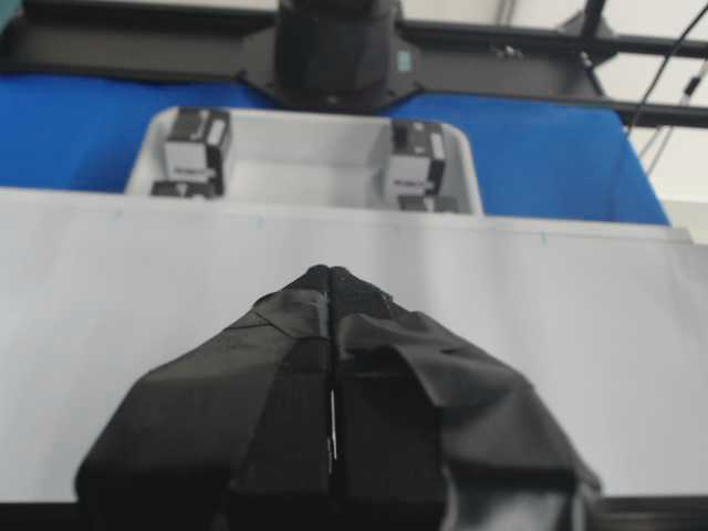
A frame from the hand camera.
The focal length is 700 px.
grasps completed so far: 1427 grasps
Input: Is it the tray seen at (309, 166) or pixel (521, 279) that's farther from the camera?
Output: tray seen at (309, 166)
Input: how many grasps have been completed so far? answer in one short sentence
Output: 1427 grasps have been completed so far.
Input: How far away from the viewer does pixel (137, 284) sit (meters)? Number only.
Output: 0.437
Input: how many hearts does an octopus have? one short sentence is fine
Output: an octopus has three hearts.
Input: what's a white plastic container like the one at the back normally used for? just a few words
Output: holding and carrying things
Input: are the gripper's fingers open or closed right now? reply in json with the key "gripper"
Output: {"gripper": "closed"}
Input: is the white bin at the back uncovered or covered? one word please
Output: uncovered
